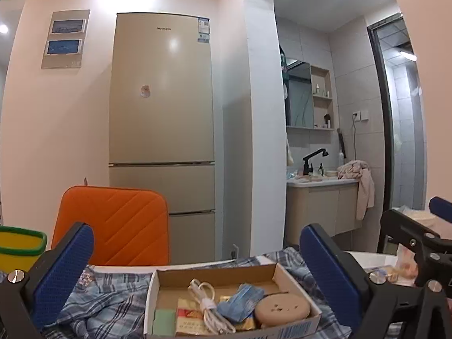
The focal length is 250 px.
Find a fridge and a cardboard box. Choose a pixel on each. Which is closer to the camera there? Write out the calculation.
Fridge: pixel (161, 110), depth ≈ 116.4 cm
Cardboard box: pixel (168, 285), depth ≈ 40.8 cm
Comparison: 40.8 < 116.4
Closer to the camera: cardboard box
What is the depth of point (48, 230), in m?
1.44
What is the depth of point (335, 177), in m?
1.83
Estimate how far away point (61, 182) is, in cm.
148.1
